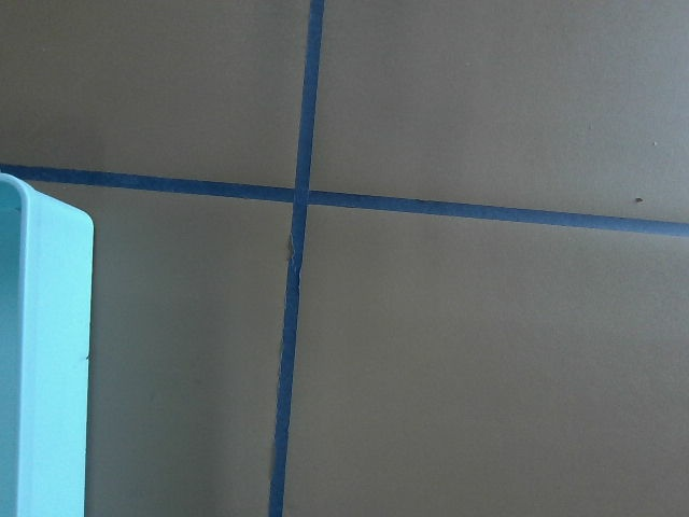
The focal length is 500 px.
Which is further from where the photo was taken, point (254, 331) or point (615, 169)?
point (615, 169)

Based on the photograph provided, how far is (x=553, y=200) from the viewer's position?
377mm

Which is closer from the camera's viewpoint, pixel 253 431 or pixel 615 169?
pixel 253 431

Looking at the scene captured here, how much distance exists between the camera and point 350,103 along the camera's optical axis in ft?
1.194

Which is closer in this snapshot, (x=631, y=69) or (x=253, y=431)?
(x=253, y=431)

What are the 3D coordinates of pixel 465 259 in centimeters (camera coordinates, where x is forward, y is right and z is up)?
(37.1, 8.9, -0.2)

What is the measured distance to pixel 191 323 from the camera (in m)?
0.354

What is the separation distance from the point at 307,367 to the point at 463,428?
0.125 m

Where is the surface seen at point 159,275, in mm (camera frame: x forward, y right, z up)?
(352, -132, -13)

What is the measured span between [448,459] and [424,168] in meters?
0.217

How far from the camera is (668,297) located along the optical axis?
1.262 feet

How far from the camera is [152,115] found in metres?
0.352

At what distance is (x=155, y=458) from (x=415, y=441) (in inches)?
7.35

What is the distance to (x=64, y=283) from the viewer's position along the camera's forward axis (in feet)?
0.978

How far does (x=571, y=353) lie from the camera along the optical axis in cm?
37.8

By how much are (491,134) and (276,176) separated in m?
0.163

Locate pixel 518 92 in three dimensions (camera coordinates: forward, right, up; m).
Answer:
(0.374, 0.130, 0.124)

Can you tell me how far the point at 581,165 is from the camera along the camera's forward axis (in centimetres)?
37.9

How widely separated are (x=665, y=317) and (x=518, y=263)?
0.412ft

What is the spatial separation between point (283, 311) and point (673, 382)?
306 mm

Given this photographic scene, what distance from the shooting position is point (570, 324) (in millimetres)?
378
